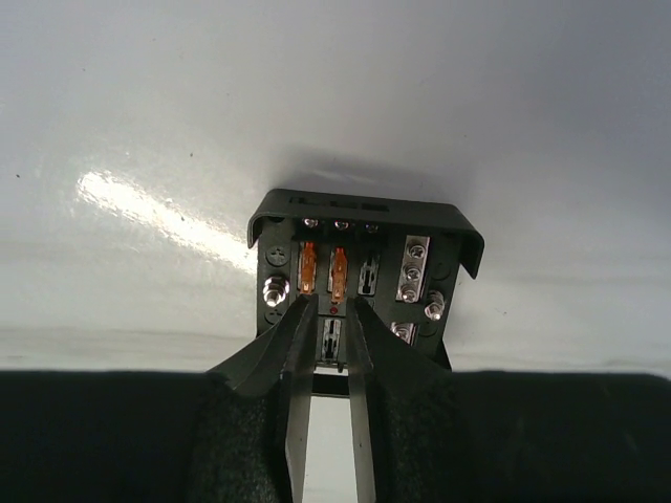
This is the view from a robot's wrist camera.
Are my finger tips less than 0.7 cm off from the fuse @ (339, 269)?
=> No
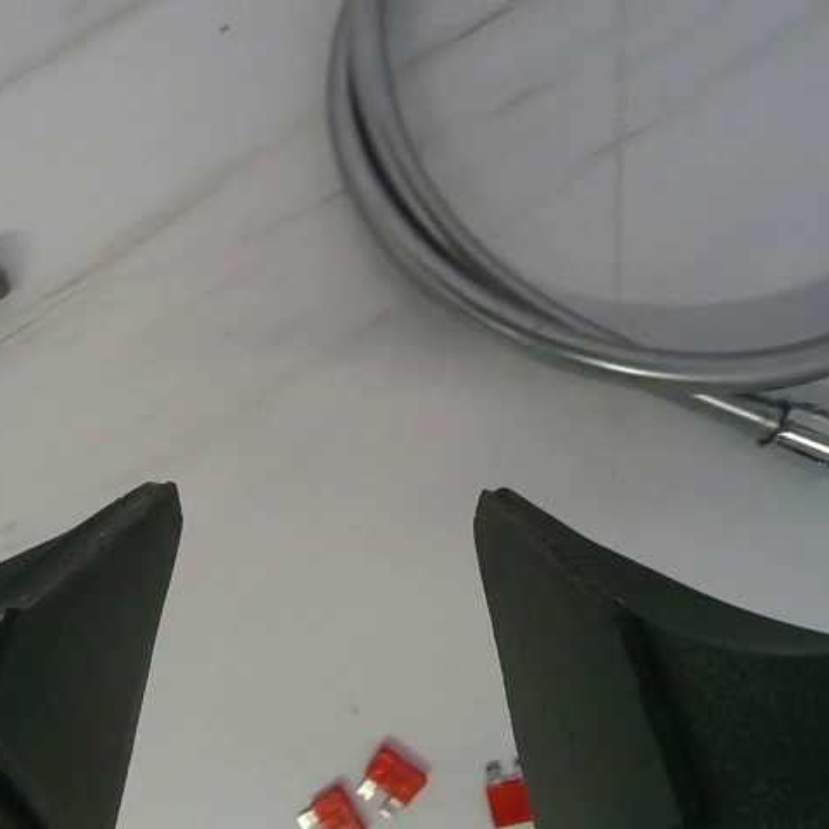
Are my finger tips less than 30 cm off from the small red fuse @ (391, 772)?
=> Yes
